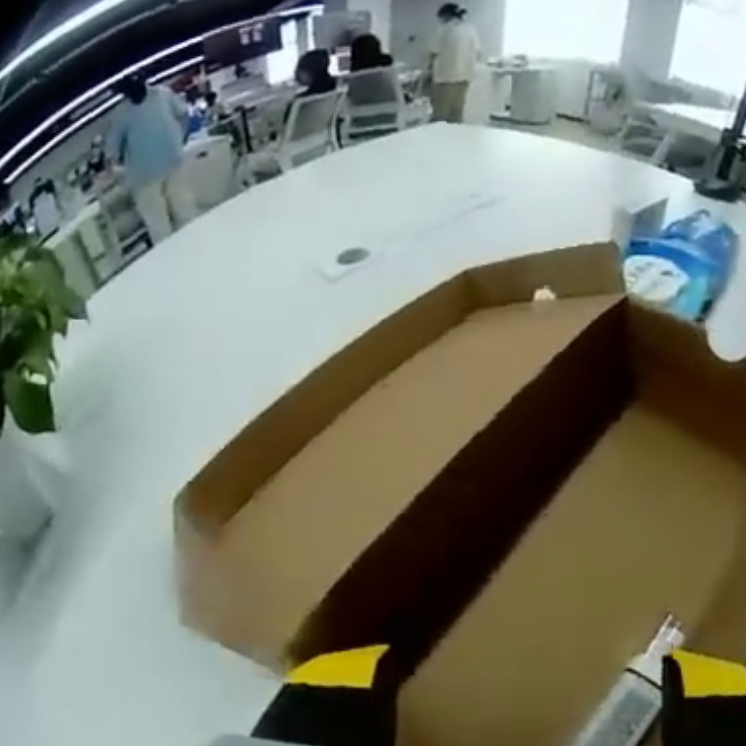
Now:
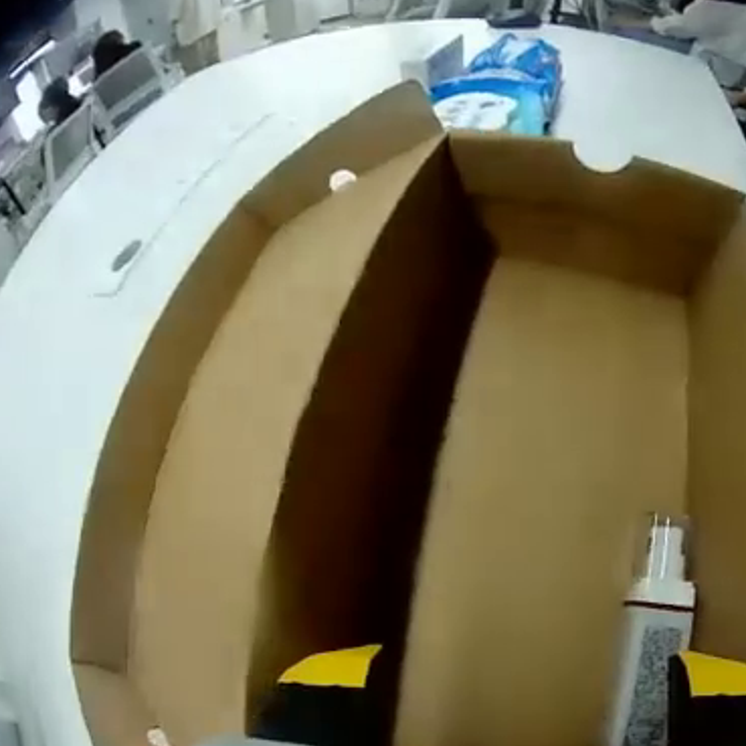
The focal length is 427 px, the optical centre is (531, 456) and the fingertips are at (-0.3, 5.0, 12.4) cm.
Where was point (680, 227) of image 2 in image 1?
out of view
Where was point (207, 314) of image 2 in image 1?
[404, 346]
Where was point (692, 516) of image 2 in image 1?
[698, 634]
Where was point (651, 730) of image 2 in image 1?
out of view
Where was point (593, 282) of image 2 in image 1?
[696, 442]
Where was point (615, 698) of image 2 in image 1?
[580, 733]
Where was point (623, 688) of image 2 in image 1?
[590, 728]
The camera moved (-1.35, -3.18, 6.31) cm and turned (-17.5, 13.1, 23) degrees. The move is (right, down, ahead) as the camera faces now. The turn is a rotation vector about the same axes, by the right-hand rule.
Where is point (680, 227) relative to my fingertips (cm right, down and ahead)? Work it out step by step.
Match in image 1: out of view, so can't triangulate
Depth by eye ~ 19.4 cm
Right of the camera ~ 7.9 cm
Down from the camera ~ -12.3 cm
Offset = (right, down, depth) - fingertips = (7.9, -12.3, 19.4) - (-0.3, 5.0, 12.4) = (8.2, -17.3, 7.0) cm
Between the fingers? no
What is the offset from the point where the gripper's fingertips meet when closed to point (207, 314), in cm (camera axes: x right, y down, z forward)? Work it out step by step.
Match in image 1: (404, 346)
Lens distortion: too large to triangulate
Depth by eye ~ 19.2 cm
Right of the camera ~ -19.6 cm
Down from the camera ~ -8.6 cm
Offset = (right, down, depth) - fingertips = (-19.6, -8.6, 19.2) - (-0.3, 5.0, 12.4) = (-19.3, -13.6, 6.8) cm
Between the fingers? no
